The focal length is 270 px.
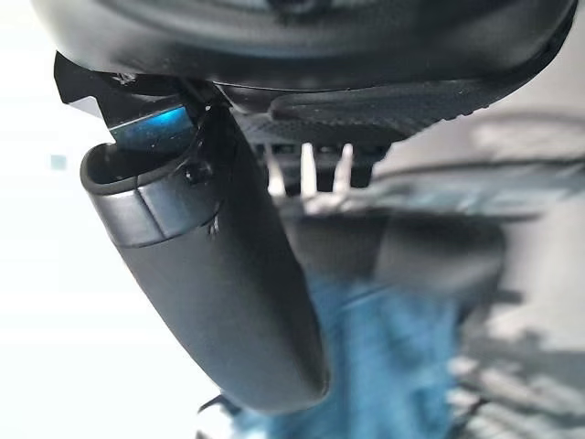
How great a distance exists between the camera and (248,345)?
83 millimetres

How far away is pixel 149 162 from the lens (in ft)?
0.202

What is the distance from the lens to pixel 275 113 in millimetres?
66

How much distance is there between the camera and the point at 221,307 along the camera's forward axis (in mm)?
74

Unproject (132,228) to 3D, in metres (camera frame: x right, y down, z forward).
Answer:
(-0.037, 0.000, 0.063)

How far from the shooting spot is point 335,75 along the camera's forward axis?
0.052m

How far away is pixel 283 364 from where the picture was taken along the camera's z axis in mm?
90

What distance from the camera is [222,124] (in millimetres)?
64

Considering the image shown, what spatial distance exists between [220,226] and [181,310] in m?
0.028

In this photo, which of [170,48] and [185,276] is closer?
[170,48]

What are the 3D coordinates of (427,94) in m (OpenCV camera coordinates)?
(0.028, -0.028, 0.057)

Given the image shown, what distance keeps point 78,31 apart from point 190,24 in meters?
0.022

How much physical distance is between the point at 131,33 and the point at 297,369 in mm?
98

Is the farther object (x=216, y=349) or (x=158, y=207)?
(x=216, y=349)

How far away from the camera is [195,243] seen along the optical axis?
6.4 cm

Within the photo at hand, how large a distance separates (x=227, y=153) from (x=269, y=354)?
6.1 cm

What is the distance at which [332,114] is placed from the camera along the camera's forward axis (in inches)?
2.59

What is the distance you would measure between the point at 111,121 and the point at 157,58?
0.020 meters

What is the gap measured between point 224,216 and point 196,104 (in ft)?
0.083

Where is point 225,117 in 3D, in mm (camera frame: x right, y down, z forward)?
(-16, -27, 65)

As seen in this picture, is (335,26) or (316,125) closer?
(335,26)
